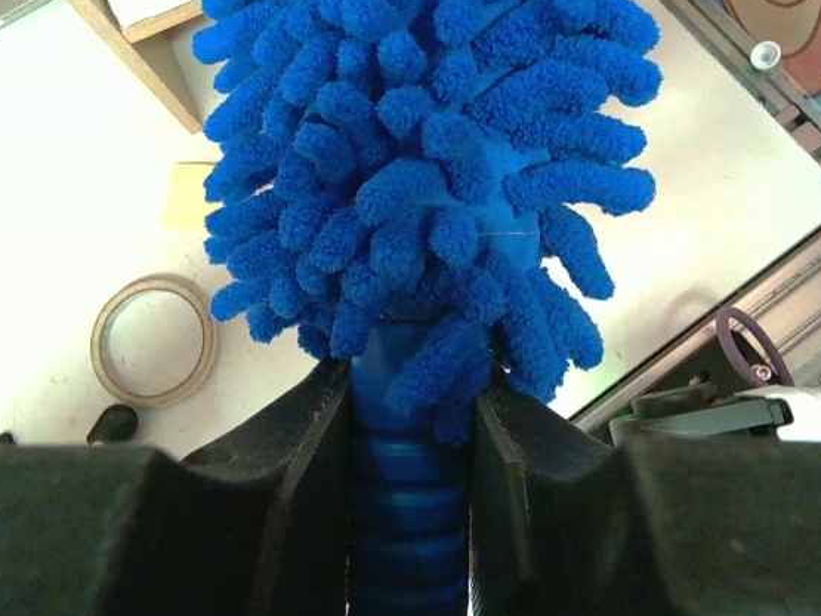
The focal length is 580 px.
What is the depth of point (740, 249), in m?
0.423
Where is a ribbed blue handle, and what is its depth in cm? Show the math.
Pixel: (410, 479)
Opposite edges: (354, 478), (467, 478)
Size in pixels = 467 - 354 = 113 px
True size ~ 2.1 cm
Distance from the camera = focal length * true size / size in pixels = 580 * 2.1 / 113 = 10.8 cm
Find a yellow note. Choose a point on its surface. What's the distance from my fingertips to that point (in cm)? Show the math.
Where the fingertips would meet: at (409, 347), depth ~ 14.9 cm
Yellow note: at (187, 208), depth ~ 44.7 cm
Forward = object depth - fingertip depth = 44.7 - 14.9 = 29.8 cm
Right of the fingertips ~ -17.5 cm
Down from the fingertips ~ -7.2 cm
Total distance = sqrt(forward**2 + right**2 + down**2) = sqrt(29.8**2 + (-17.5)**2 + (-7.2)**2) = 35.3 cm
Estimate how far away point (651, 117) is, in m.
0.449
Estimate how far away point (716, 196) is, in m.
0.433
